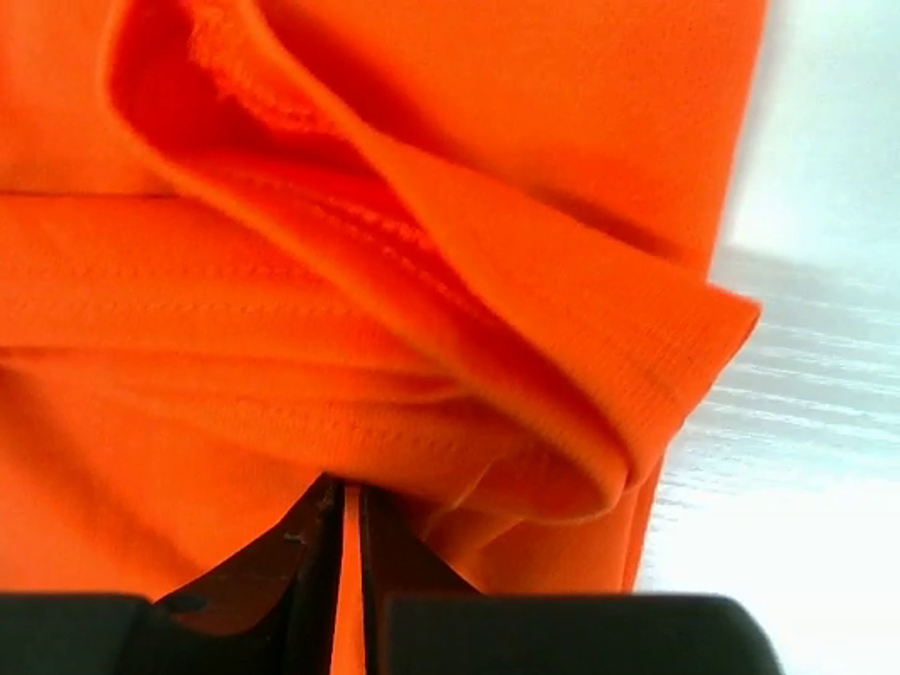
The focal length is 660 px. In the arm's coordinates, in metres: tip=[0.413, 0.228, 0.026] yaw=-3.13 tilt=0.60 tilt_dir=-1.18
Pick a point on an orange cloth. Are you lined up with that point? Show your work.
Orange cloth: pixel (214, 253)
Going straight down, the gripper lands at: (364, 464)
Error right in the image ≈ -0.020 m
Error up in the image ≈ 0.052 m
Image right, in the arm's axes = (cos(yaw), sin(yaw)) = (cos(-3.13), sin(-3.13)) = (-1.000, -0.012)
Image up, in the arm's axes = (-sin(yaw), cos(yaw)) = (0.012, -1.000)
Move = error right × image right + error up × image up = -0.020 × (-1.000, -0.012) + 0.052 × (0.012, -1.000) = (0.021, -0.052) m
New position = tip + move = (0.413, 0.228) + (0.021, -0.052) = (0.434, 0.176) m
Distance to move = √(0.021² + (-0.052)²) = 0.056 m
Lined up (within 0.02 m)? 0.056 ≥ 0.02, so no
